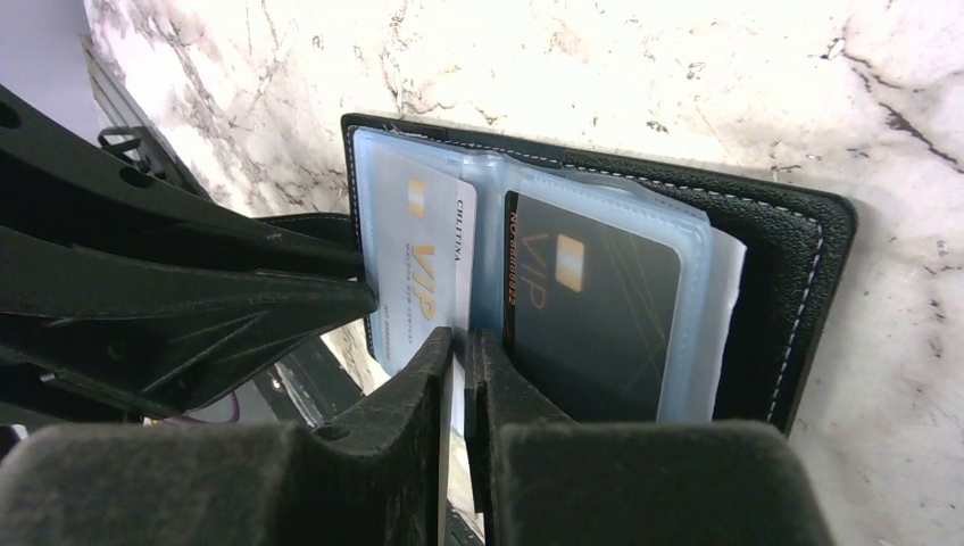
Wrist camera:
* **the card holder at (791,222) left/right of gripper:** right
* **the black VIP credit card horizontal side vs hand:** right
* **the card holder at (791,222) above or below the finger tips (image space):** above
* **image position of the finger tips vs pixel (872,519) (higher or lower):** higher
